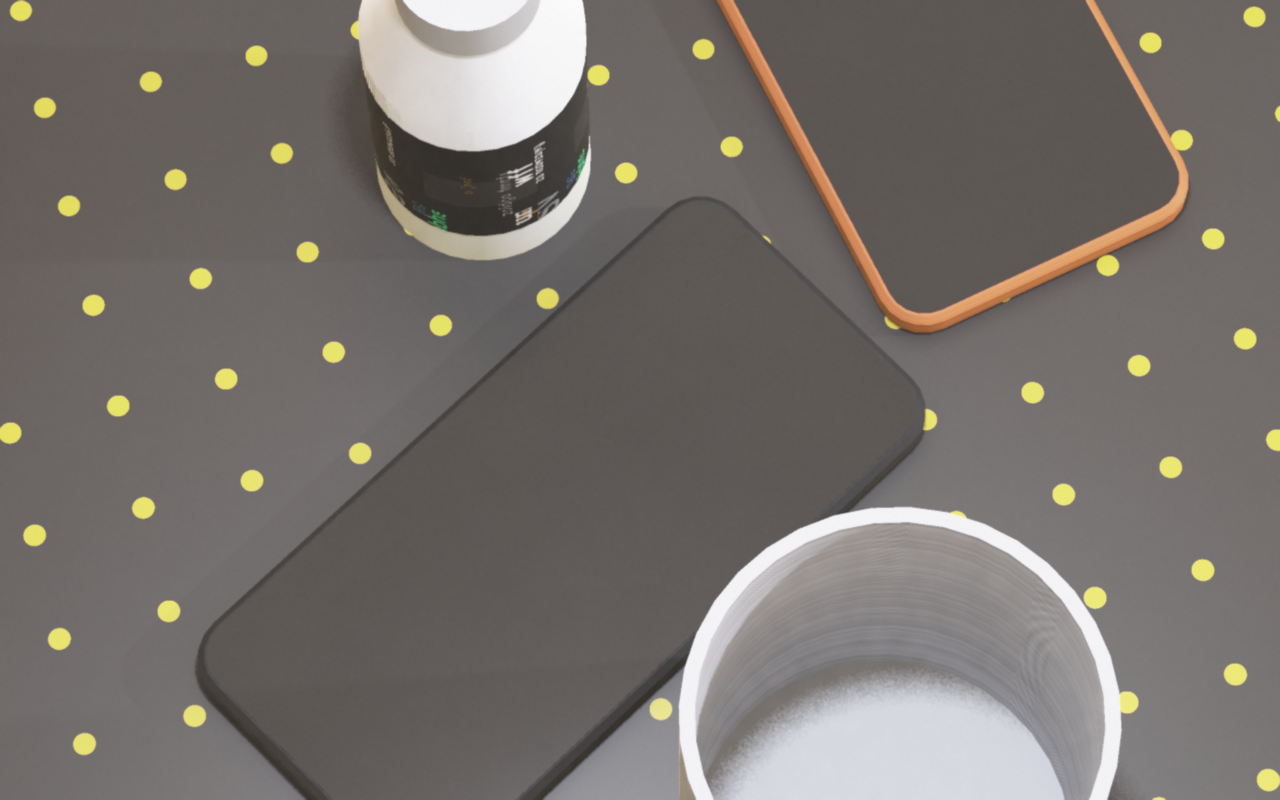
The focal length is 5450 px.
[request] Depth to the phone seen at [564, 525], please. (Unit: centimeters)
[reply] 115.4
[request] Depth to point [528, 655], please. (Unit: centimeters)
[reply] 114.4
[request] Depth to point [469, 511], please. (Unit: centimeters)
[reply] 115.5
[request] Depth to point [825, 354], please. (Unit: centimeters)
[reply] 116.6
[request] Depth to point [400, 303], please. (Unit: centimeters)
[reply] 117.9
